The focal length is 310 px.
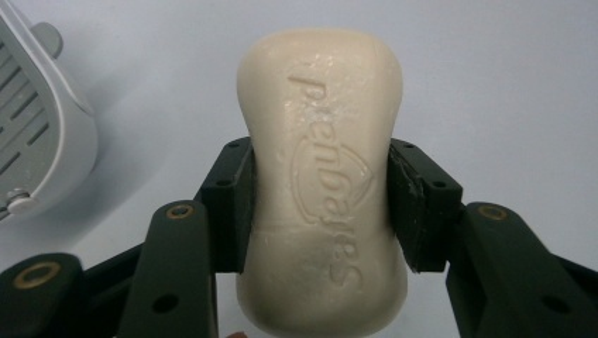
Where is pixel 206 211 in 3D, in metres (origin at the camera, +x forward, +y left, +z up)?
(0.076, 0.023, -0.011)

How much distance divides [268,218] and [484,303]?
0.185 ft

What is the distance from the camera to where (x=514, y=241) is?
0.209 feet

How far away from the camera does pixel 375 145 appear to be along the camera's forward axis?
9.3cm

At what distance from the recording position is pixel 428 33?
20.6 centimetres

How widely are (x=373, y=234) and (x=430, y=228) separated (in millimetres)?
18

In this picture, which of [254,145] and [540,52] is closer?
[254,145]

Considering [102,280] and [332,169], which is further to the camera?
[332,169]

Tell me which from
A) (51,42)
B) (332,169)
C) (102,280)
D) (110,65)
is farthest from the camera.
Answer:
(110,65)

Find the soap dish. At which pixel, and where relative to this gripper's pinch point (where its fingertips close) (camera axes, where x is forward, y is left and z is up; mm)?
[44,141], offset (38, 127, 9)

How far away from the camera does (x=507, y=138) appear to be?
0.196 metres

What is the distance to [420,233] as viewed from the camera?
0.078 meters

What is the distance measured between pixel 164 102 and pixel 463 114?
0.625ft

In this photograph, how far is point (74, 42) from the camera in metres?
0.195

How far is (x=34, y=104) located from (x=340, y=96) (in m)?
0.152

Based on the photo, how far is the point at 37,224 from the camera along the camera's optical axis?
0.174 metres

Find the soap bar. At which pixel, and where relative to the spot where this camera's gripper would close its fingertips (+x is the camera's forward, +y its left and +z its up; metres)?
(322, 175), offset (-0.019, -0.002, -0.006)

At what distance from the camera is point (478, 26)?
20.9 cm

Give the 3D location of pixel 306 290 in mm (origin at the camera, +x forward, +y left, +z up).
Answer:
(87, -2, -35)
